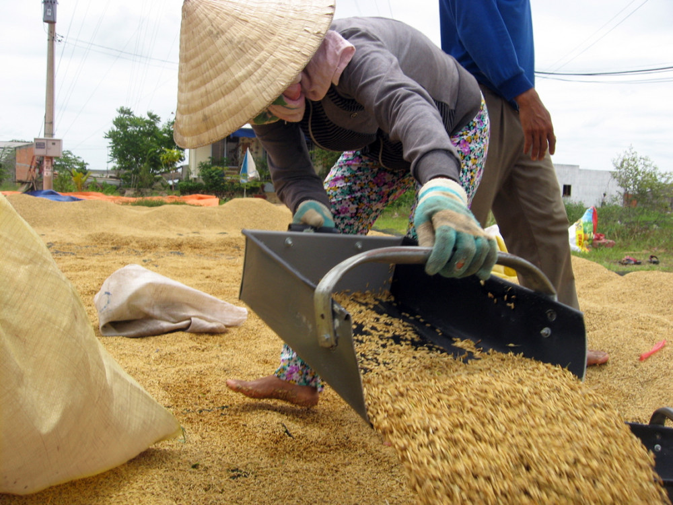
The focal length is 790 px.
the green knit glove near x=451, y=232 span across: 0.1 m
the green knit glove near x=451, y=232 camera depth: 1.5 m
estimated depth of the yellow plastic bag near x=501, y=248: 3.0 m
